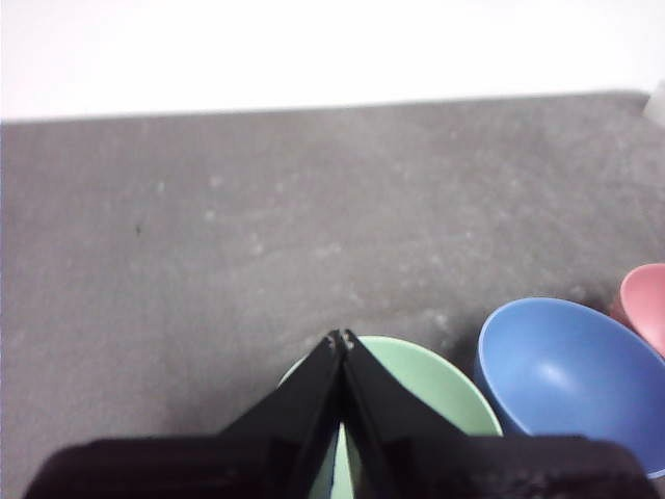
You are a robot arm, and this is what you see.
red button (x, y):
not in this picture
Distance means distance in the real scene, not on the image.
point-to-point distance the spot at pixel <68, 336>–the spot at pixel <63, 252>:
4 inches
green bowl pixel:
<436, 390>
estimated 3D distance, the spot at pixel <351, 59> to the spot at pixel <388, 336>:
20 inches
